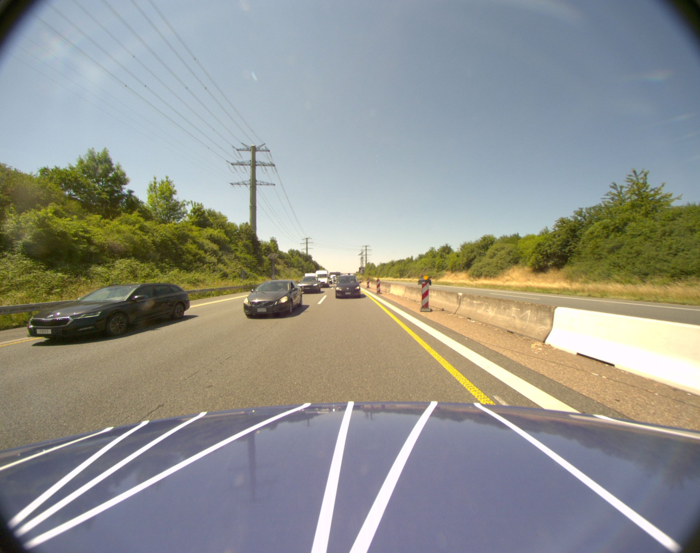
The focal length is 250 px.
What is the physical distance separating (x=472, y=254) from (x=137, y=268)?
56.2 meters

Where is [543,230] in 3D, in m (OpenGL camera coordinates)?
(32.49, 8.22, -41.53)

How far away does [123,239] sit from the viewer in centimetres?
2107

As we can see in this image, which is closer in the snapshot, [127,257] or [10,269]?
[10,269]

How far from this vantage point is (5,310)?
9.05 metres

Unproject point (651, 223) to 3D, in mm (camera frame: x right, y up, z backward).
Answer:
(27849, 5176, -22788)

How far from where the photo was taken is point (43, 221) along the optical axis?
1429 cm

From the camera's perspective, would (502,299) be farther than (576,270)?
No

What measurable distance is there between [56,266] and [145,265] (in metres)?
6.62

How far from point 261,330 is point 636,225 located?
3487 cm

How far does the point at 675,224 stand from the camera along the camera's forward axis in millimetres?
20631

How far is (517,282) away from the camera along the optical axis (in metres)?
35.4

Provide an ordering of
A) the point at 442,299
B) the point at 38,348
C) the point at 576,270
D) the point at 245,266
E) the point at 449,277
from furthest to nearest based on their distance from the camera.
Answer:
the point at 449,277 → the point at 245,266 → the point at 576,270 → the point at 442,299 → the point at 38,348

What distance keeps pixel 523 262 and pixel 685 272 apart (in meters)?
20.7

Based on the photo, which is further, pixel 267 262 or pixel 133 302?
pixel 267 262

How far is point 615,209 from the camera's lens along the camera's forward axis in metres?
27.0

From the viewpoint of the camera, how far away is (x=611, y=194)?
2743cm

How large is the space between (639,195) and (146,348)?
4026 cm

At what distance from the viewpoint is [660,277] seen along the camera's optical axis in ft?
63.4

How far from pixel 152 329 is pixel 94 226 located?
20653 mm

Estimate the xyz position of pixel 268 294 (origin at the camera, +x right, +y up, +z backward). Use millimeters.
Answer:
(-3382, -633, -10039)

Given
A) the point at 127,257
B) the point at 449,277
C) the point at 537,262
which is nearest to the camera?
the point at 127,257

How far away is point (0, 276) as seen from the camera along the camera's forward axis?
1154 centimetres
